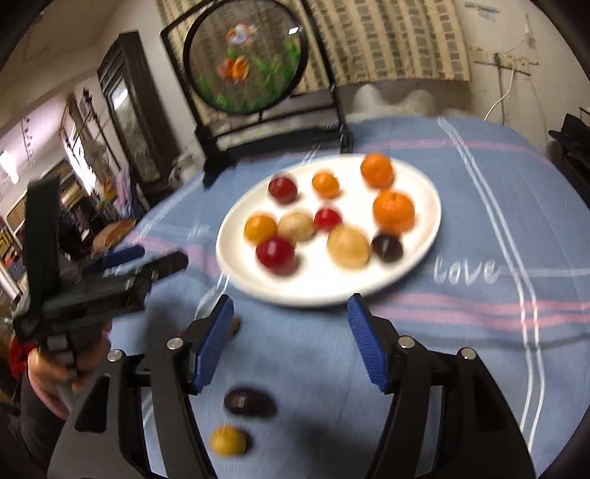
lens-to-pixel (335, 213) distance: 9.3 in
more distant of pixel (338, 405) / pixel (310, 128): pixel (310, 128)
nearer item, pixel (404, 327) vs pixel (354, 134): pixel (404, 327)
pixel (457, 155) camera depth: 11.0 in
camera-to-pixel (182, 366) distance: 2.5 in
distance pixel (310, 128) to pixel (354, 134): 4.7 in
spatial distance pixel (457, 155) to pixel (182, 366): 16.5 in
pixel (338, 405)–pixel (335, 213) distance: 7.2 in
